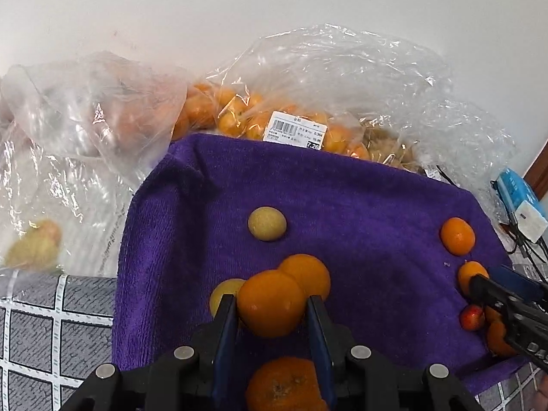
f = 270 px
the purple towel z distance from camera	22.5 cm.
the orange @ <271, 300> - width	2.9 cm.
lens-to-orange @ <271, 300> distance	10.7 cm.
